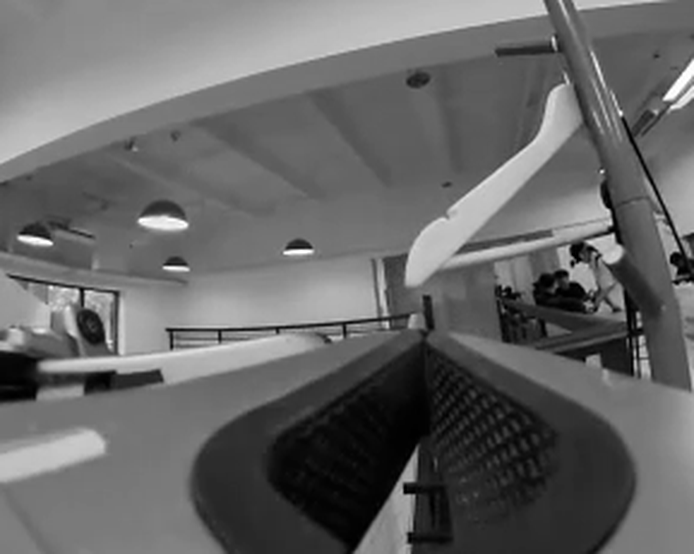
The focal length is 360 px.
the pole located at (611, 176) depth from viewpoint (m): 0.26
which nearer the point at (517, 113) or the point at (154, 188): point at (517, 113)
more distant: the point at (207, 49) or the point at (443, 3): point at (207, 49)
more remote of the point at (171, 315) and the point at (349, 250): point at (171, 315)
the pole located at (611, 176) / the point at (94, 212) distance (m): 7.60
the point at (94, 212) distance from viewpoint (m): 6.11
